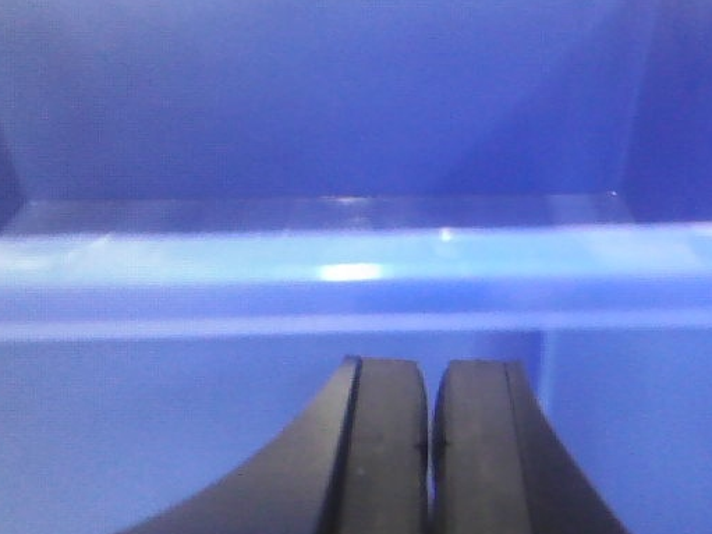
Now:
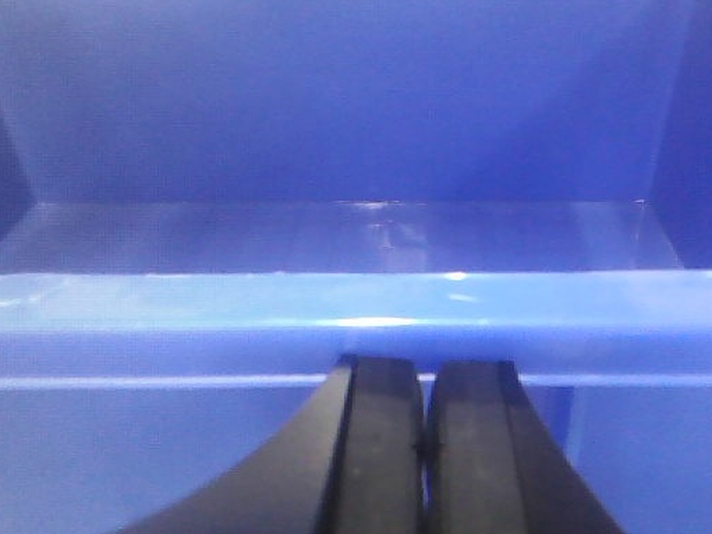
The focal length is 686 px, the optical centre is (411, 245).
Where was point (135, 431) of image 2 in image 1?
[153, 380]
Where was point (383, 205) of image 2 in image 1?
[370, 200]
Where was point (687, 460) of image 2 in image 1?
[642, 404]
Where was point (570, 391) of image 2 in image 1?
[541, 339]
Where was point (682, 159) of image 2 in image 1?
[651, 152]
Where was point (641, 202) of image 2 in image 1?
[614, 195]
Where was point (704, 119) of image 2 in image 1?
[671, 113]
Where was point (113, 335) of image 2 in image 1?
[138, 287]
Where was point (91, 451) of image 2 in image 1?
[112, 400]
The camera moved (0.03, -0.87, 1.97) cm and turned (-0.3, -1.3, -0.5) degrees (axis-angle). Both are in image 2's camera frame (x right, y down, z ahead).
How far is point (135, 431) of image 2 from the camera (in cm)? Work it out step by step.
Match in image 1: (153, 380)
Lens distortion: small
Without the rotation = (153, 380) rotated by (0.3, 1.3, 0.5) degrees = (170, 373)
Shift in y = 373 - 431 = -58 px
Pixels from centre = 373 - 245 = 128 px
Depth = (focal length · move down - pixels from centre · move ahead) / shift = (686 · (-0.87) - 128 · 1.97) / (-58) = (-596.82 - 252.16) / (-58) = -848.98 / (-58) = 14.6 cm
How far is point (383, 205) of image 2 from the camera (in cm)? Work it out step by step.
Match in image 1: (370, 200)
Lens distortion: small
Without the rotation = (370, 200) rotated by (0.3, 1.3, 0.5) degrees = (386, 196)
Shift in y = 196 - 205 = -9 px, too small to triangulate
Estimated depth ≈ 45.4 cm
